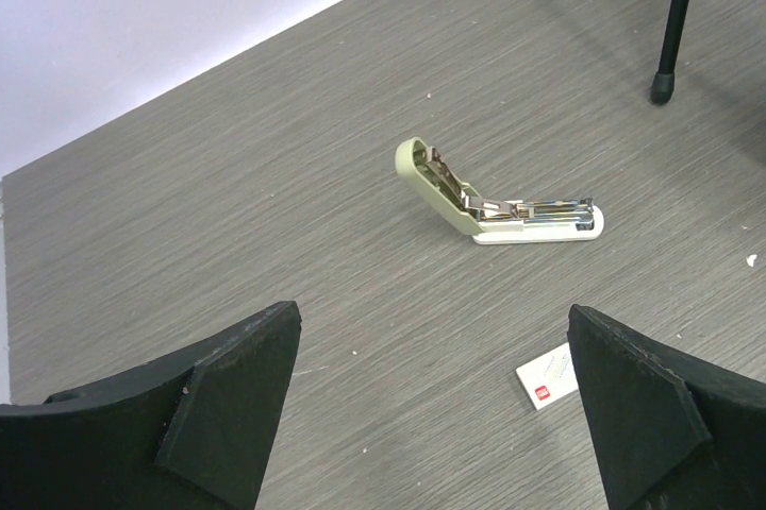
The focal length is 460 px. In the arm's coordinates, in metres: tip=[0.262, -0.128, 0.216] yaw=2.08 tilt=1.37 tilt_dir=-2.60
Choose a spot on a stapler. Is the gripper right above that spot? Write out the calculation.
Stapler: pixel (511, 222)
Going straight down, the gripper lands at: (487, 416)
Offset right in the picture ≈ 0.028 m
Offset up in the picture ≈ 0.138 m
Picture right, in the arm's axes = (cos(yaw), sin(yaw)) = (cos(2.08), sin(2.08)) = (-0.487, 0.873)
Picture up, in the arm's axes = (-sin(yaw), cos(yaw)) = (-0.873, -0.487)
Move = offset right · picture right + offset up · picture up = 0.028 · (-0.487, 0.873) + 0.138 · (-0.873, -0.487) = (-0.134, -0.043) m
Target = tip + move = (0.262, -0.128) + (-0.134, -0.043) = (0.128, -0.171) m
Distance to move = √((-0.134)² + (-0.043)²) = 0.141 m
Lined up (within 0.02 m)? 0.141 ≥ 0.02, so no
